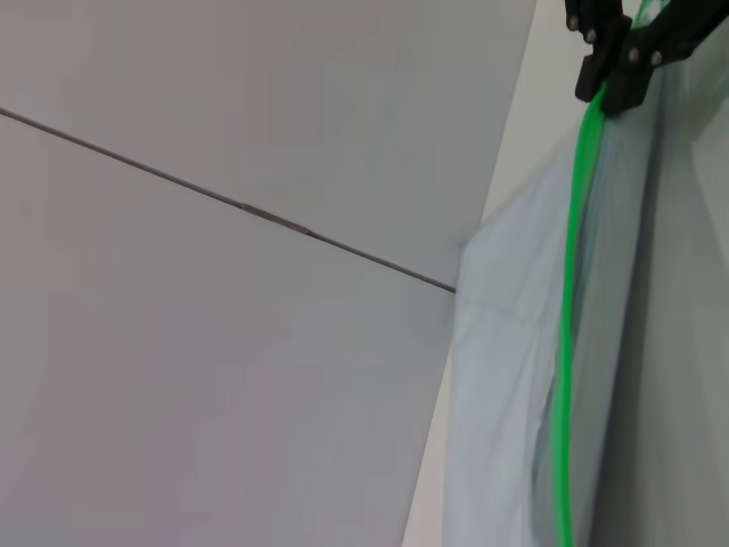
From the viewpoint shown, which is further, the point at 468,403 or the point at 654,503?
the point at 468,403

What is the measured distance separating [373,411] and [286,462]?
0.060 metres

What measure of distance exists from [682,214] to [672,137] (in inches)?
1.74

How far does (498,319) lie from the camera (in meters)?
0.398

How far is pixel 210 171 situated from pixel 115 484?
18.6 centimetres

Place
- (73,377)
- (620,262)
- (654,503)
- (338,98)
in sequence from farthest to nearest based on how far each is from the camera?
1. (338,98)
2. (73,377)
3. (620,262)
4. (654,503)

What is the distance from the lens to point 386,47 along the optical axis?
0.477m

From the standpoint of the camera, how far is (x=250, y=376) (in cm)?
40.3

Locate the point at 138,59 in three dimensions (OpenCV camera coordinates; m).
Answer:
(-0.132, -0.131, 0.424)

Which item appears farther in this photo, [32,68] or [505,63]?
[505,63]

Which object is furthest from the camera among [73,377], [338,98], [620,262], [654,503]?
[338,98]

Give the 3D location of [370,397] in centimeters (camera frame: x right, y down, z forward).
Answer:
(0.8, 7.4, 42.3)

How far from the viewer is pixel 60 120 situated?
1.326ft

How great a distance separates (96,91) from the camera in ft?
1.355

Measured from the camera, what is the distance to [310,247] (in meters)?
0.430

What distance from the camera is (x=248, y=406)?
15.74 inches

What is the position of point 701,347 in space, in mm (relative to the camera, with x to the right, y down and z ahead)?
(119, 24, 242)

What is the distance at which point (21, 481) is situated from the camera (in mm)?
357

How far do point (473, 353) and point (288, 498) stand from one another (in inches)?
5.32

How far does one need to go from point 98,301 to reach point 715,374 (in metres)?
0.306

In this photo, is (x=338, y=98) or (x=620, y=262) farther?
(x=338, y=98)

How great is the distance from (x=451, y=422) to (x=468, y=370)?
3.2cm

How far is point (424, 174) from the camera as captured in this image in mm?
465
